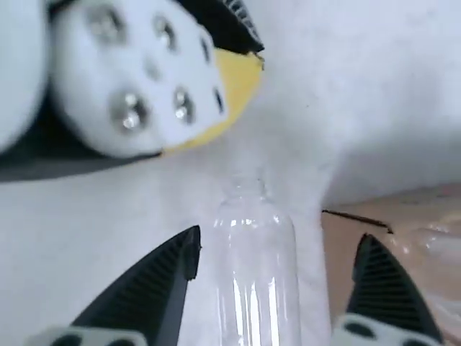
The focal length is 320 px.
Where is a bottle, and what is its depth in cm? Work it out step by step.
Location: (255, 277)
Endpoints: (213, 263), (295, 258)
Apparent size = sqrt((295 - 213)**2 + (263 - 258)**2) = 82 px
Physical size ~ 4.7 cm
Depth = focal length * physical size / apparent size = 320 * 4.7 / 82 = 18.3 cm
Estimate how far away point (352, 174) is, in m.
0.19
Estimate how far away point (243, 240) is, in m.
0.18
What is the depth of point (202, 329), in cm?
18.3
